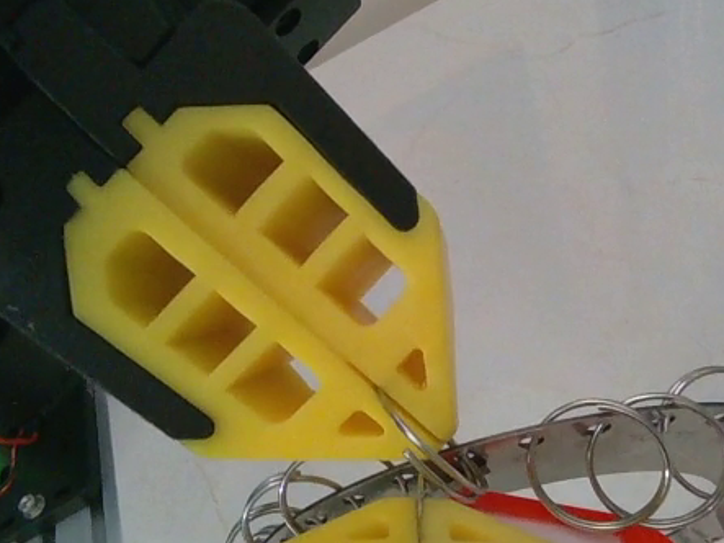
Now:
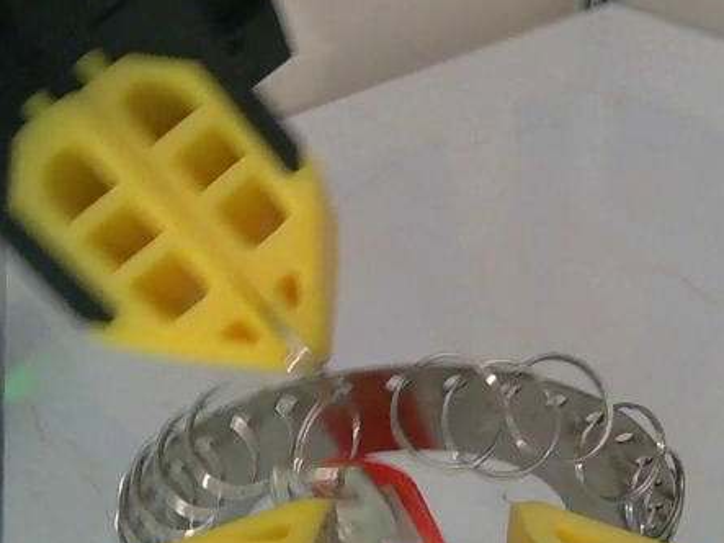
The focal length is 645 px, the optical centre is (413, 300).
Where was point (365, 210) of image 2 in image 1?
[443, 144]
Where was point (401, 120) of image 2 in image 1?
[472, 34]
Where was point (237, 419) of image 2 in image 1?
moved
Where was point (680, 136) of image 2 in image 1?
out of view
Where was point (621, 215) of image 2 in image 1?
out of view
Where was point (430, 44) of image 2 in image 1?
out of view
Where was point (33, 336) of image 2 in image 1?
hidden
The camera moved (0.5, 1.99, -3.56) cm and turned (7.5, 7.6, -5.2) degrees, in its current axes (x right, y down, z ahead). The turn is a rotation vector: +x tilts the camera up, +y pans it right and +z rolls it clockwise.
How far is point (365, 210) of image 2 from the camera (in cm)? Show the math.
Match in image 1: (443, 144)
Lens distortion: small
Corrected for the turn = (443, 144) rotated by (-7.5, -7.6, 5.2) degrees = (368, 230)
Disparity in y = 230 - 210 = 20 px
Pixels from centre = 230 - 300 = -70 px
Depth = (focal length * move down - pixels from centre * move ahead) / disparity = (645 * 1.99 - (-70) * (-3.56)) / 20 = (1283.55 - 249.2) / 20 = 1034.35 / 20 = 51.7 cm
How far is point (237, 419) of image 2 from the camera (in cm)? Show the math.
Match in image 1: it moved, so can't triangulate
Estimated depth ≈ 12.7 cm
